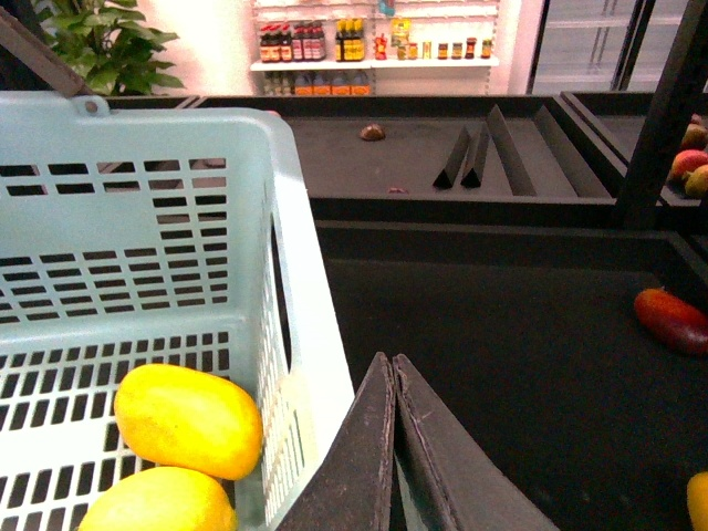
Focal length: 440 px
* **distance from point <225, 292> to the basket wall located at <304, 332>:** 23 cm.
* **point <168, 475> camera range:** 28 cm.
* **viewer distance to point <427, 505>:** 7 cm.
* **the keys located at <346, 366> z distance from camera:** Not in the image.
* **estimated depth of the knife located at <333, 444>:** No knife visible.
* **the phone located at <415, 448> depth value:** Phone not found.
